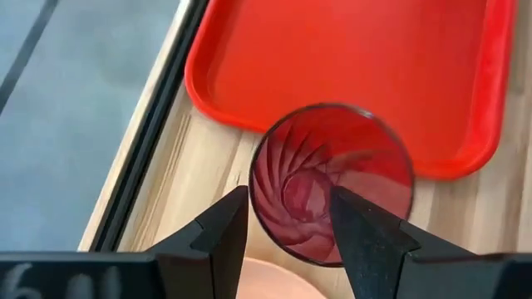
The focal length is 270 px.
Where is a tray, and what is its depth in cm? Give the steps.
Pixel: (405, 58)
Edge pixels: (187, 89), (504, 89)
Span in pixels = 504 − 187 = 317 px
Physical span ≈ 35.1 cm
Distance = focal length × physical span ÷ span in pixels = 270 × 35.1 ÷ 317 = 29.9 cm
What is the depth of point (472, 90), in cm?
31.1
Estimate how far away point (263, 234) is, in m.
0.292
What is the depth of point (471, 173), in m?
0.273
